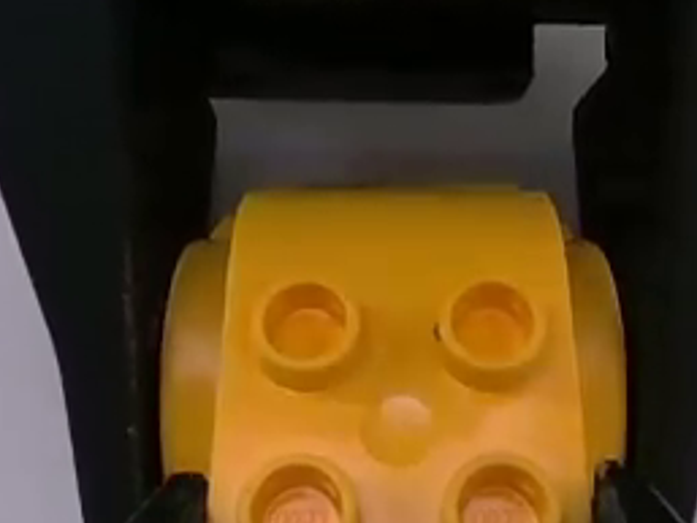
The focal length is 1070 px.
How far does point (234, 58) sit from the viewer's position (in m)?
0.149

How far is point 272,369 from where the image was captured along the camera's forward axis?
9.5cm

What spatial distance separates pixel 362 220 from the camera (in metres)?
0.106

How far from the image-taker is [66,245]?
0.112m

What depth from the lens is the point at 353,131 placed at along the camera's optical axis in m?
0.180

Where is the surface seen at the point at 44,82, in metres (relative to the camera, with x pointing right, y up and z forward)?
(-0.031, 0.018, 0.107)

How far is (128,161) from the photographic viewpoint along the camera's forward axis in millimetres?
110

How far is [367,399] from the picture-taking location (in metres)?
0.095

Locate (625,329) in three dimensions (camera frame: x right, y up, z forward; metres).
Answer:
(0.031, -0.007, 0.118)

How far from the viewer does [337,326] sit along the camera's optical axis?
0.325ft

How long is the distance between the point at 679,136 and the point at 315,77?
0.197ft

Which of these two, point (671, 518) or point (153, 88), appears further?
point (153, 88)

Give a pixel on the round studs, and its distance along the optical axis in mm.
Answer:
(302,518), 91 mm

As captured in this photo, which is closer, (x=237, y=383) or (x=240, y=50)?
(x=237, y=383)

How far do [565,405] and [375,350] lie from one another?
0.057 feet

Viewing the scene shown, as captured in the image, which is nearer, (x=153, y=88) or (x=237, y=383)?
(x=237, y=383)

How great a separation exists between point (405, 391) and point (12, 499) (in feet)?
0.258

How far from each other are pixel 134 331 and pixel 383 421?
33 mm
